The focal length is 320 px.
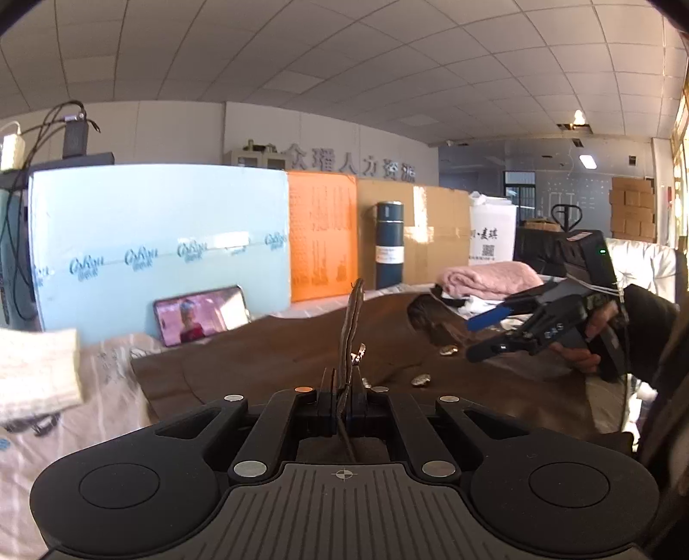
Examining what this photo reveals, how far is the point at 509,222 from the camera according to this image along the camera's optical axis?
0.989m

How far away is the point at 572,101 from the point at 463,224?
3689mm

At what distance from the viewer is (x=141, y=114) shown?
292.9 cm

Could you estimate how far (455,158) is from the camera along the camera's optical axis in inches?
227.41

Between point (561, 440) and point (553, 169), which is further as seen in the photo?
point (553, 169)

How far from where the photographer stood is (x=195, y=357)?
12.96 inches

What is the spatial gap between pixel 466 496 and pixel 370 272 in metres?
0.760

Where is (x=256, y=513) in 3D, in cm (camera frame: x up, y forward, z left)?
(-3.7, 4.4, 1.5)

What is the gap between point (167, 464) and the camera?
0.179 ft

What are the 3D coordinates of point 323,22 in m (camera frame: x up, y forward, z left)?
(2.275, 1.935, 0.194)

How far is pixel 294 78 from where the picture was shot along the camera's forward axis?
307.0cm

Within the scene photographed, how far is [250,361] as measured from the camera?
1.114 feet

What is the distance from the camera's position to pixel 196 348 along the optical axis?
0.347 m

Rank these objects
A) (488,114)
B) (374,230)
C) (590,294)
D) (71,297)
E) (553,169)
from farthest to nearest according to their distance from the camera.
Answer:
1. (553,169)
2. (488,114)
3. (374,230)
4. (71,297)
5. (590,294)

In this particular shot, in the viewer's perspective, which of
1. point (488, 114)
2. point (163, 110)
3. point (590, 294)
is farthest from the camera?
point (488, 114)

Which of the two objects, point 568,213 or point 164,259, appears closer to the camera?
point 164,259

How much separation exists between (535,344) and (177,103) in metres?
4.542

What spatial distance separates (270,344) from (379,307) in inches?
7.18

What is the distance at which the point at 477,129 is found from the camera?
15.027ft

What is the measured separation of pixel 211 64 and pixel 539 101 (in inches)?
151.75

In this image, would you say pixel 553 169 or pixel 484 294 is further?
pixel 553 169

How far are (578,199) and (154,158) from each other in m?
6.708

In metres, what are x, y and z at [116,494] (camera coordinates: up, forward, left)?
(-0.038, 0.041, 0.044)
